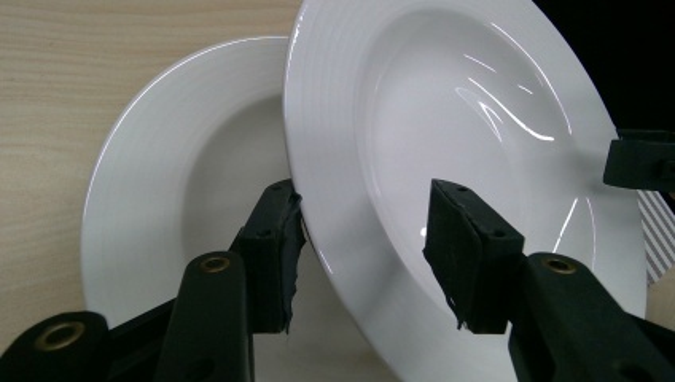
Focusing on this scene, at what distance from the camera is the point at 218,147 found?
157 millimetres

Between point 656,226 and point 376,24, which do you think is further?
point 656,226

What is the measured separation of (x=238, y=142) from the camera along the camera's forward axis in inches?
6.60

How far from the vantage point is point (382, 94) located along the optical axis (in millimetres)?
139

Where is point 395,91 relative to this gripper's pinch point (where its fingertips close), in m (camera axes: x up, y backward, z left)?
(0.050, -0.035, -0.015)

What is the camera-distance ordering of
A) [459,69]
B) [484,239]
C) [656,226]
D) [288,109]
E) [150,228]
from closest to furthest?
[484,239]
[288,109]
[150,228]
[459,69]
[656,226]

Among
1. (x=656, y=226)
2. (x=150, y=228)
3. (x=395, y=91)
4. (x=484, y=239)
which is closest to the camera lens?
(x=484, y=239)

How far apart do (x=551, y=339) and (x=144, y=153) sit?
13.5 cm

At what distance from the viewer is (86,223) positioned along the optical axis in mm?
110

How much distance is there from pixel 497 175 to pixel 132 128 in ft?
0.559

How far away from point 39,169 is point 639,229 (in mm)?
291

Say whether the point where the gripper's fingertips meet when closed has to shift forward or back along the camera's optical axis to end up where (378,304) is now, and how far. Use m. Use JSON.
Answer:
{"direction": "back", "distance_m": 0.026}

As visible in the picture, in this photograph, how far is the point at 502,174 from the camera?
0.605 feet

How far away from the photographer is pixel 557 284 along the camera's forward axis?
0.202ft

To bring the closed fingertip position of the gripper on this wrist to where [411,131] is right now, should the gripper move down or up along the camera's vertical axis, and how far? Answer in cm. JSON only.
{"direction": "up", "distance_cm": 3.4}

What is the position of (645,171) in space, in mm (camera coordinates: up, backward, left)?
(10, -165, -149)

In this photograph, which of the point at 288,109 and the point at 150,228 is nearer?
the point at 288,109

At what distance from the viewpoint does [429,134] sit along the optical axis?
0.163 meters

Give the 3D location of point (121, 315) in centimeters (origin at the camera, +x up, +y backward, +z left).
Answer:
(-3.9, -10.8, 6.8)

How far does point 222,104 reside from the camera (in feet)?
0.508

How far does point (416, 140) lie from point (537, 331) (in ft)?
0.348

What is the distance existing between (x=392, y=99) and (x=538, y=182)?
104 millimetres

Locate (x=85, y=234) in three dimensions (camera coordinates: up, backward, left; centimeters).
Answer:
(-1.4, -10.9, 8.0)

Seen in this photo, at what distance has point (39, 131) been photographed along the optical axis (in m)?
0.153

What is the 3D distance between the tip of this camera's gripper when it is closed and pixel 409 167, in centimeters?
4.4

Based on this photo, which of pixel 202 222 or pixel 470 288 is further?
pixel 202 222

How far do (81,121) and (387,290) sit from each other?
0.163 m
